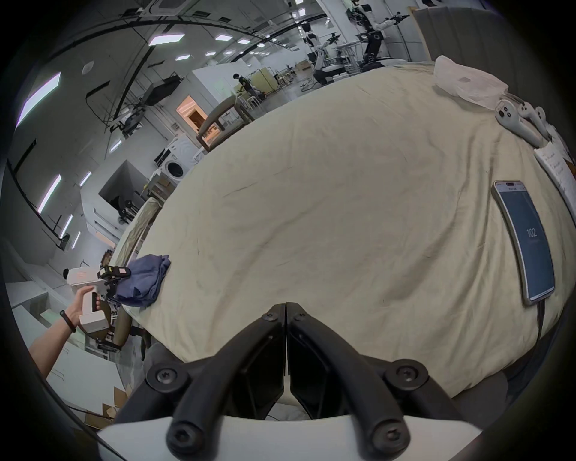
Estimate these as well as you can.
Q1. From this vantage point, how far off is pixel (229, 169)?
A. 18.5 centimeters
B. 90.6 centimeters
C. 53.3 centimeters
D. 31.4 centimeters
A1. C

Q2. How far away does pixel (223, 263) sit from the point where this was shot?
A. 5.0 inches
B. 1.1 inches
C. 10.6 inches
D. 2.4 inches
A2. C

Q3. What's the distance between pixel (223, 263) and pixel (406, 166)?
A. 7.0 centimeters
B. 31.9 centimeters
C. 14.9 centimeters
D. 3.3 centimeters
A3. B

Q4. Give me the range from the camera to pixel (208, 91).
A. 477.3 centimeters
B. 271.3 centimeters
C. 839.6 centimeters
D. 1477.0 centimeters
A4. A

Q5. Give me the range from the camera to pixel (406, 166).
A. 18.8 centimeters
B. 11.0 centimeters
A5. A

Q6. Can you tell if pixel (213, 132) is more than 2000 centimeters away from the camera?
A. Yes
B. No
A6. B

